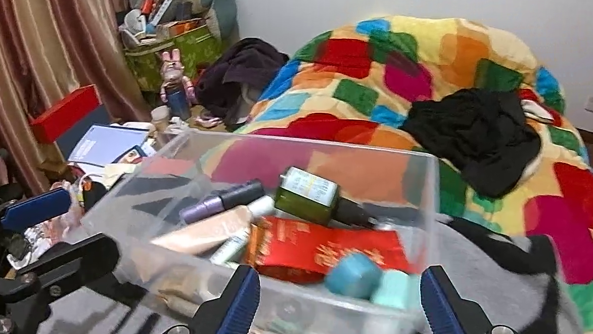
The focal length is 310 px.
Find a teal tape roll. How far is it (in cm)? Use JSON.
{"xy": [354, 275], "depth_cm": 20.6}
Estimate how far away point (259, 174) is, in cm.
31.6
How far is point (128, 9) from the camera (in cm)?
146.9
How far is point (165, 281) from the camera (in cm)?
19.7
